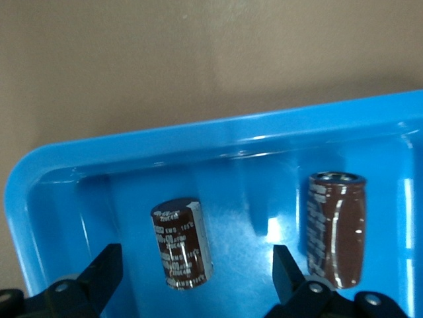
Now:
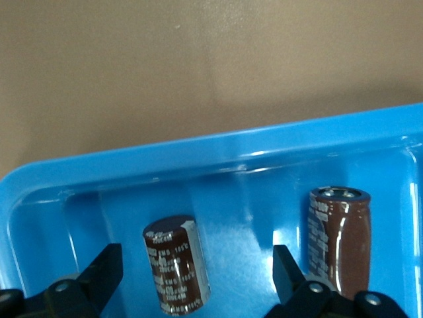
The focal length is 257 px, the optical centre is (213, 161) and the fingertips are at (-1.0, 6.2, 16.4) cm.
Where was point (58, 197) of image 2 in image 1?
[70, 179]
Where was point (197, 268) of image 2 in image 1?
[201, 246]
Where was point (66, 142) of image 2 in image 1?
[77, 126]
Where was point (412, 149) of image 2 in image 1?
[407, 136]
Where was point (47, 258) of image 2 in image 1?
[61, 237]
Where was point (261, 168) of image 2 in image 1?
[262, 153]
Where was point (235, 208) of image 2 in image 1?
[238, 191]
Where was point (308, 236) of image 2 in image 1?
[307, 218]
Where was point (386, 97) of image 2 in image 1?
[385, 85]
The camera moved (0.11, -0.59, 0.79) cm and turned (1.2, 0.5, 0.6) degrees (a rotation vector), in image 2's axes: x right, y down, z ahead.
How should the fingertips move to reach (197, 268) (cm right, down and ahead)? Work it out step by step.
Match in image 1: (201, 246)
Lens distortion: small
Without the rotation = (201, 246) rotated by (-1.2, -0.5, -0.6) degrees = (200, 252)
Disparity in y = 252 - 268 = -16 px
Pixels from centre = 252 - 161 = 91 px
Depth = (focal length * move down - pixels from centre * move ahead) / disparity = (257 * (-0.59) - 91 * 0.79) / (-16) = (-151.63 - 71.89) / (-16) = -223.52 / (-16) = 14.0 cm
Right of the camera = (x - centre x) * depth / focal length = (197 - 213) * 14.0 / 257 = -0.9 cm
Down from the camera = (y - centre y) * depth / focal length = (268 - 161) * 14.0 / 257 = 5.8 cm
From the fingertips = (right, down, depth) - fingertips = (-0.9, 5.8, 14.0) - (-1.0, 6.2, 16.4) = (0.1, -0.4, -2.4) cm
Between the fingers? yes
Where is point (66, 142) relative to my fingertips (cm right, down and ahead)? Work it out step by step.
Match in image 1: (77, 126)
Lens distortion: small
Without the rotation = (77, 126) rotated by (-1.2, -0.5, -0.6) degrees = (74, 133)
Disparity in y = 133 - 142 = -9 px, too small to triangulate
Estimated depth ~ 15.3 cm
Right of the camera ~ -8.9 cm
Down from the camera ~ -1.2 cm
From the fingertips = (right, down, depth) - fingertips = (-8.9, -1.2, 15.3) - (-1.0, 6.2, 16.4) = (-7.9, -7.4, -1.1) cm
Between the fingers? no
